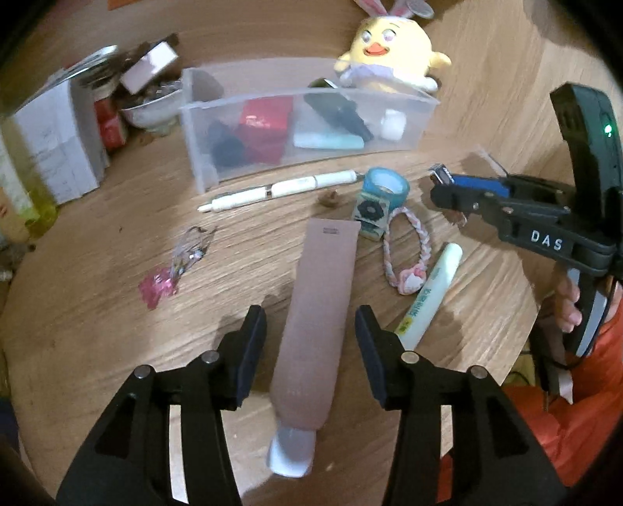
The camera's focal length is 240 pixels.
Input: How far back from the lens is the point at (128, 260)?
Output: Roughly 14 cm.
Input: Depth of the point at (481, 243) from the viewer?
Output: Roughly 18 cm.
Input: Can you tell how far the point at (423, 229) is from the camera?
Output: Roughly 17 cm.
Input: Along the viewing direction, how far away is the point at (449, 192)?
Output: Roughly 15 cm.
